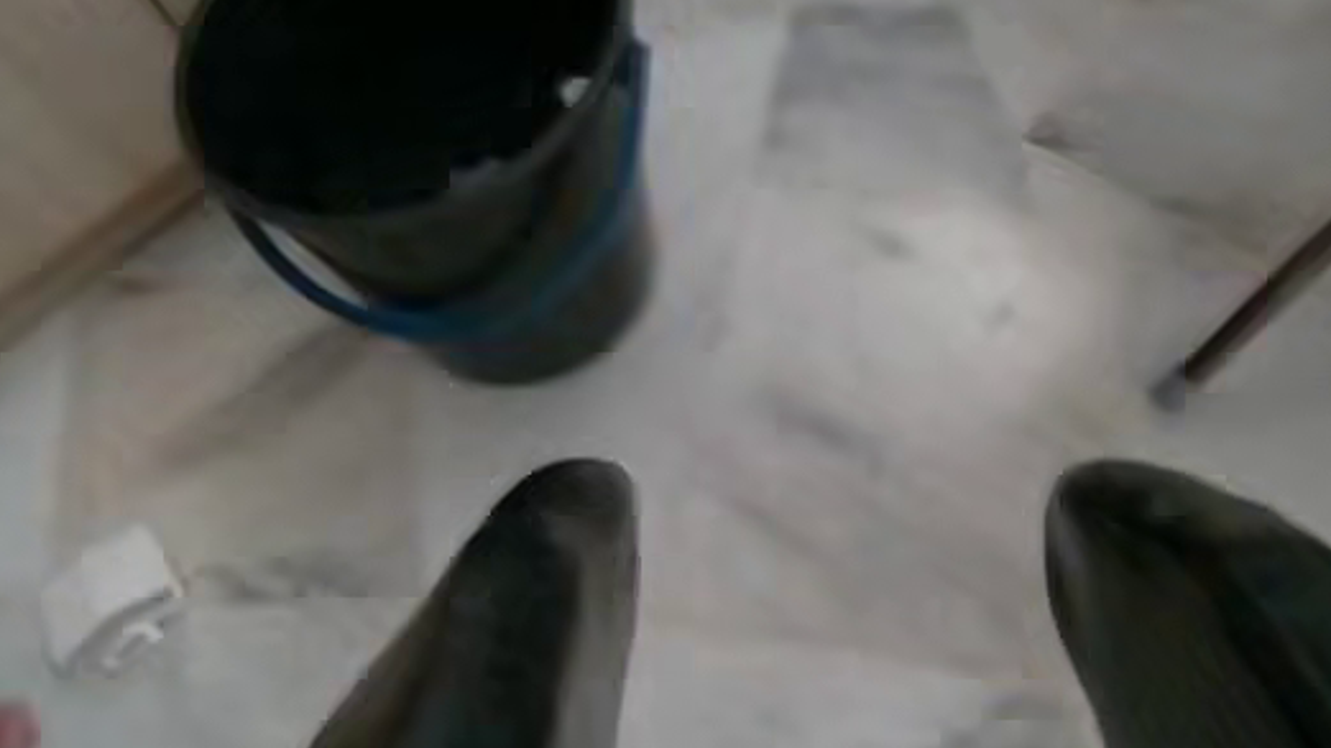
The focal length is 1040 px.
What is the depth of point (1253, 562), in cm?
6.9
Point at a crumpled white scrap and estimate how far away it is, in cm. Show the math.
Pixel: (116, 598)
Opposite edges: (45, 636), (173, 572)
Span in pixels = √((173 - 45)² + (636 - 572)²) = 143 px
Physical span ≈ 10.9 cm
Distance from the camera = focal length × physical span / span in pixels = 1040 × 10.9 / 143 = 79.3 cm
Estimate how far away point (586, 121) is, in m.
0.574
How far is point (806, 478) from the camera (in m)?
0.772
